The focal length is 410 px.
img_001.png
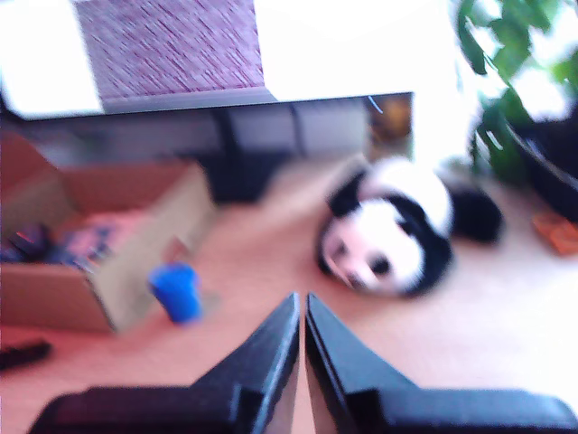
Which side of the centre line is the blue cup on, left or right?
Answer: left
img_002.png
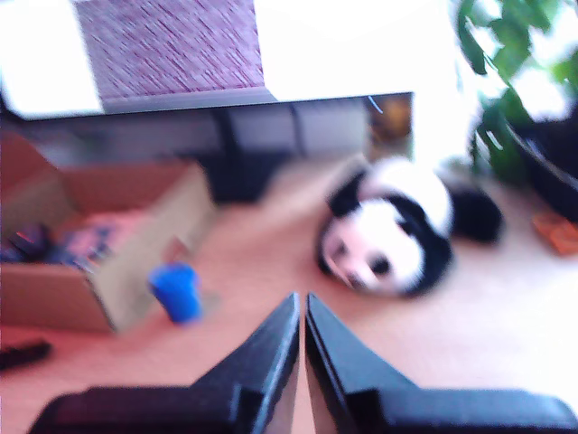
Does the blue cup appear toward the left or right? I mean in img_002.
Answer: left
